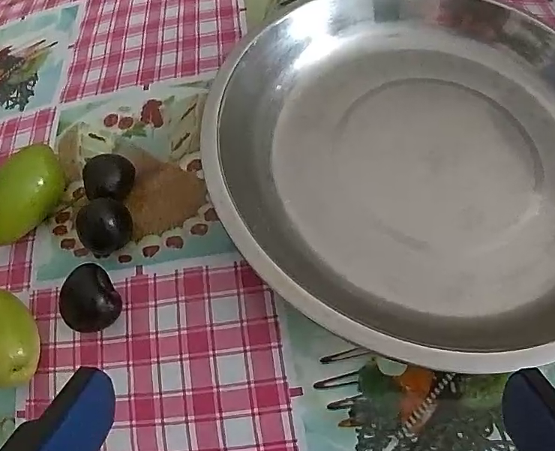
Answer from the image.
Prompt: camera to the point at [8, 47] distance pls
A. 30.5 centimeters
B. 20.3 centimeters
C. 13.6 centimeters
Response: A

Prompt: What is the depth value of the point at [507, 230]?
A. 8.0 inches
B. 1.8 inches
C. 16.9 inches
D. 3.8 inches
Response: A

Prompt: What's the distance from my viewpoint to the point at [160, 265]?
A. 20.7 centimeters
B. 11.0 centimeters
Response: A

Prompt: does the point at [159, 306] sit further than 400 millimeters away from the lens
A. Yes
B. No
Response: B

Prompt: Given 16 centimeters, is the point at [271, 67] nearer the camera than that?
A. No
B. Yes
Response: A

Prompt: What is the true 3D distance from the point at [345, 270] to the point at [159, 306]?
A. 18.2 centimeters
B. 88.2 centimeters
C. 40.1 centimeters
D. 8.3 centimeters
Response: D

